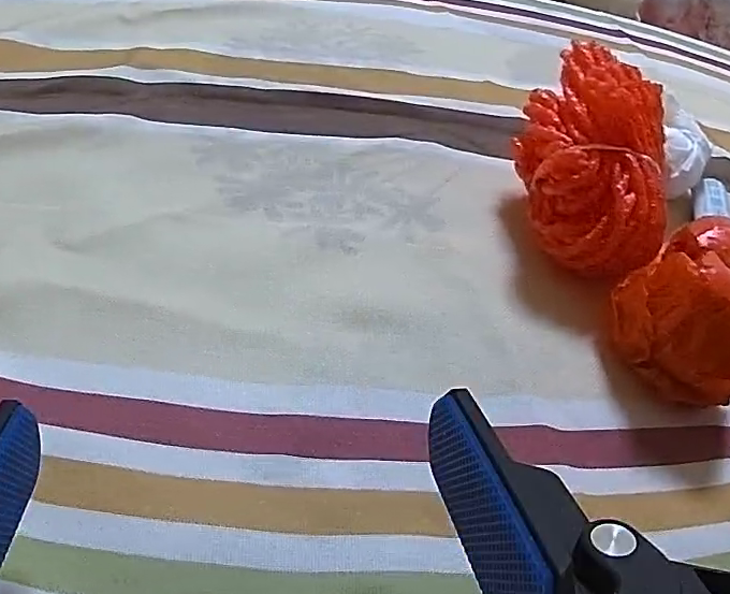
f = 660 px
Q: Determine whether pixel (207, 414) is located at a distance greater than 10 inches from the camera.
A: no
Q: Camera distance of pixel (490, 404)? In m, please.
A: 0.177 meters
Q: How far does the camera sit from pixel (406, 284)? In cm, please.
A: 20.1 centimeters
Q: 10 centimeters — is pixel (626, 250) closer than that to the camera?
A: no
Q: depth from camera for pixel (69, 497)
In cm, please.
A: 13.3 centimeters
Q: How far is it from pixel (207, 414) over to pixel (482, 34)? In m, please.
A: 0.266 meters
